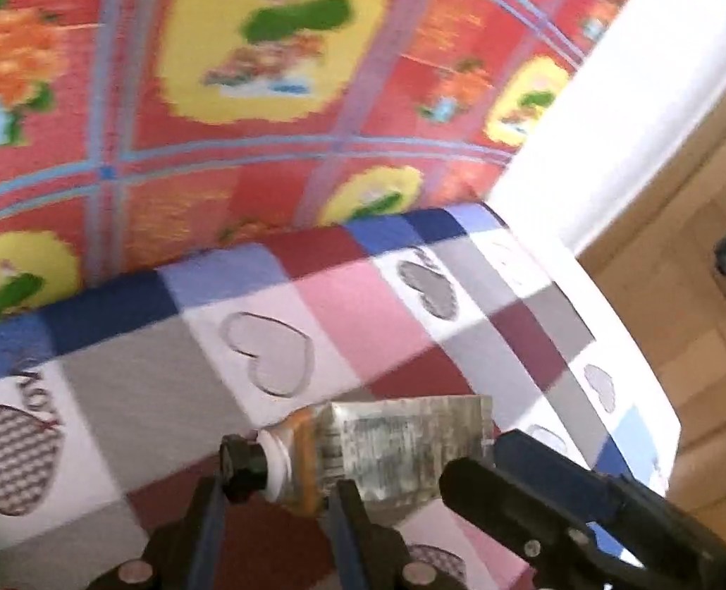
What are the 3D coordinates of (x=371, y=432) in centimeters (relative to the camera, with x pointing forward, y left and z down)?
(13.5, -0.4, 4.4)

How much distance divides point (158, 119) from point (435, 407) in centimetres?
16.7

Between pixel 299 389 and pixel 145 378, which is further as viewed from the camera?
pixel 299 389

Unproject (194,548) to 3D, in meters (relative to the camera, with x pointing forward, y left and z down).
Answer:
(0.074, 0.034, 0.053)

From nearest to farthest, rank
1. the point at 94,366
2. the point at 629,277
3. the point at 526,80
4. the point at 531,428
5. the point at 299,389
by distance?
1. the point at 94,366
2. the point at 299,389
3. the point at 531,428
4. the point at 526,80
5. the point at 629,277

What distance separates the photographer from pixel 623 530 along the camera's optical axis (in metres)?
0.134

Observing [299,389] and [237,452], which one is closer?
[237,452]

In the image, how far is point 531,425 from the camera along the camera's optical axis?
0.981ft

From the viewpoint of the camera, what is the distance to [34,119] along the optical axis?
0.397 ft

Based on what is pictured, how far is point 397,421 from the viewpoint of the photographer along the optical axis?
142 millimetres

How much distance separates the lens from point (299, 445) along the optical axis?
4.61 inches

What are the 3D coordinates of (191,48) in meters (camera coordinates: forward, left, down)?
(0.150, 0.063, -0.107)

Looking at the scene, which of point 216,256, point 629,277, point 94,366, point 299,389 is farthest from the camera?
point 629,277

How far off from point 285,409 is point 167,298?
0.091 meters

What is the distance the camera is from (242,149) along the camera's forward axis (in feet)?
0.717

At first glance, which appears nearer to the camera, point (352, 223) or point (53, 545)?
point (53, 545)

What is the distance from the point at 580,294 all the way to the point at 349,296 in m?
0.345

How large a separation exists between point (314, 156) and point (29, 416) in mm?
220

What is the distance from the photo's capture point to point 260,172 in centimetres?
24.4

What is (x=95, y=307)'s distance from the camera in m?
0.200

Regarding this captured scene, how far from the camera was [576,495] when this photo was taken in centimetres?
14.5

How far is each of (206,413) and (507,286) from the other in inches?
12.13

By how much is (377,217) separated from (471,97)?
133mm
